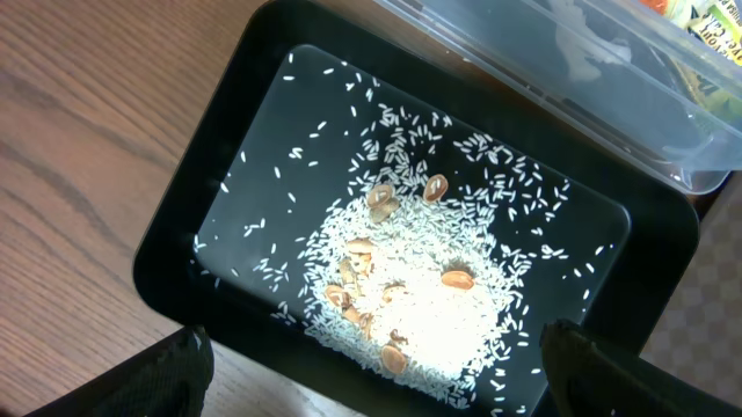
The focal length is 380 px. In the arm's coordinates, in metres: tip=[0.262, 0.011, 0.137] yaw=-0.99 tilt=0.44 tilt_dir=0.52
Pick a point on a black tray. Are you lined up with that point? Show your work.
Black tray: pixel (295, 23)
Spot straight below the gripper: (364, 258)
Offset right in the image ≈ -0.043 m
Offset up in the image ≈ 0.139 m
Image right, in the arm's axes = (cos(yaw), sin(yaw)) = (cos(-0.99), sin(-0.99)) = (0.549, -0.836)
Image up, in the arm's axes = (-sin(yaw), cos(yaw)) = (0.836, 0.549)
Move = offset right × image right + offset up × image up = -0.043 × (0.549, -0.836) + 0.139 × (0.836, 0.549) = (0.093, 0.112) m
Target = tip + move = (0.262, 0.011) + (0.093, 0.112) = (0.355, 0.123) m
Length of the move = √(0.093² + 0.112²) = 0.146 m
Lined up (within 0.02 m)? 0.146 ≥ 0.02, so no
